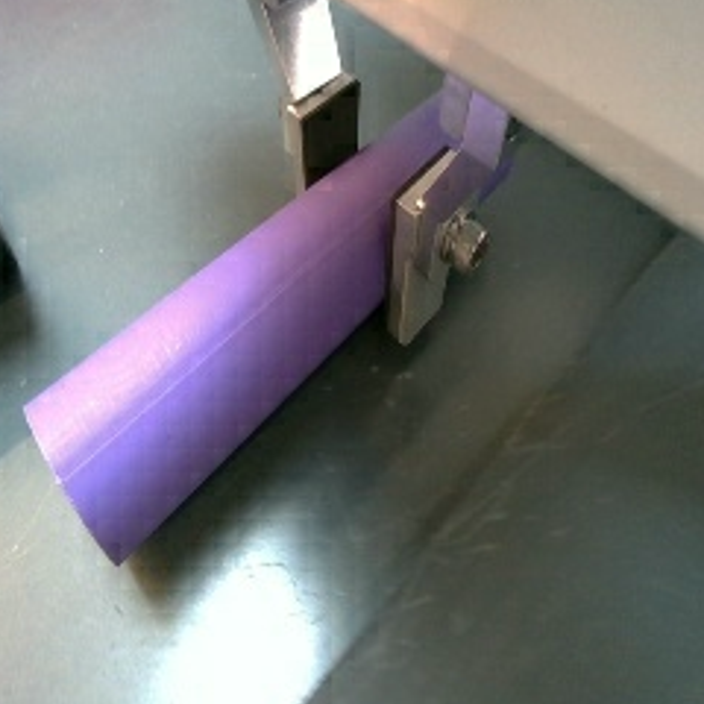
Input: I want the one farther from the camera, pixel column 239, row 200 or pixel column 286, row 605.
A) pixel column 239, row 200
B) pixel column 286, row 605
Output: A
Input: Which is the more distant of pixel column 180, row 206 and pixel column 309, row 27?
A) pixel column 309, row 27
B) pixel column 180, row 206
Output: B
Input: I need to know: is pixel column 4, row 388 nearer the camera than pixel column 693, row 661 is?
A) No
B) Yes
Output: A
